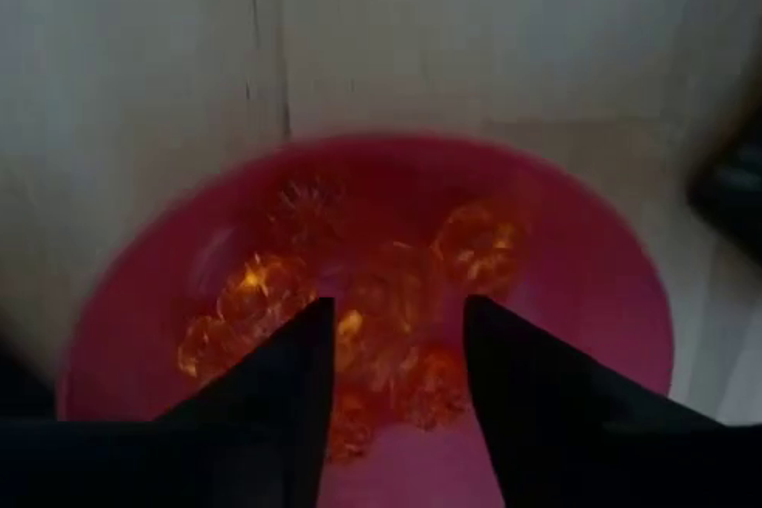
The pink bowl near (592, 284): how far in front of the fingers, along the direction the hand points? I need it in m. Approximately 0.019 metres
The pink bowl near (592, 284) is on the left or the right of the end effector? Right
